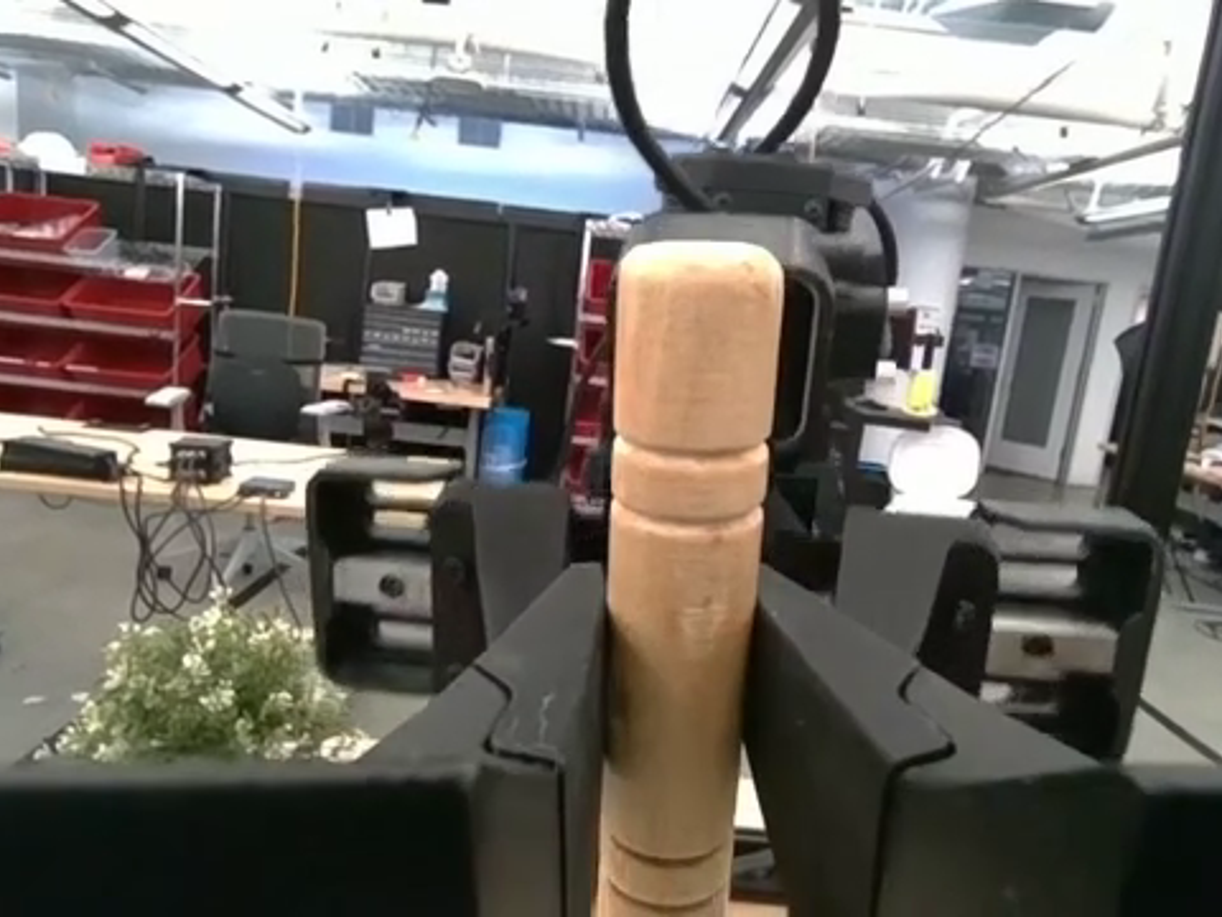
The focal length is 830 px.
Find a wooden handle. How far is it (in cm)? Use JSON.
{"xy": [701, 289], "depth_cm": 7.8}
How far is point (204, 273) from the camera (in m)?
4.753
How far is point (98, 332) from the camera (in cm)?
454.1
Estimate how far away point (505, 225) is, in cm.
486.8
